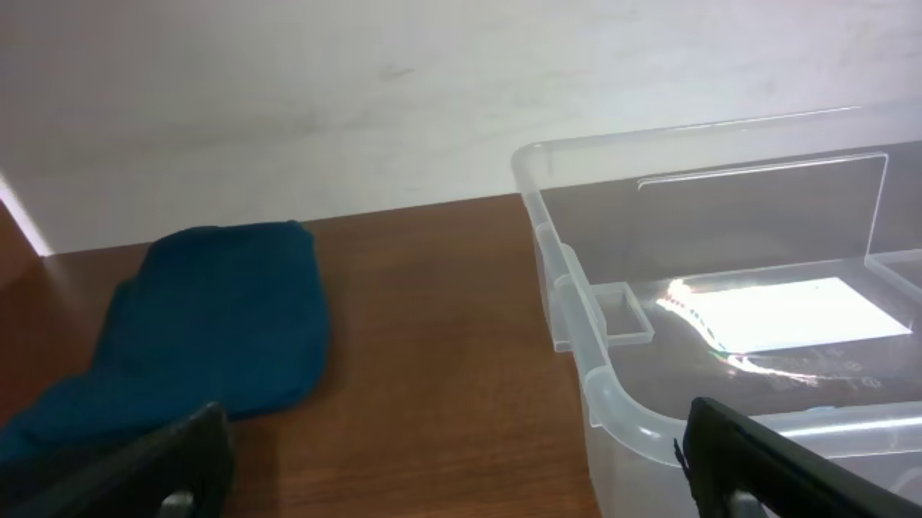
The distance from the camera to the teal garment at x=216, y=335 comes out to 14.1 inches.
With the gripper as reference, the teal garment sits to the left.
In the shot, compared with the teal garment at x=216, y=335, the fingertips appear lower.
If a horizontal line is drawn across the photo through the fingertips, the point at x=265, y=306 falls above it.
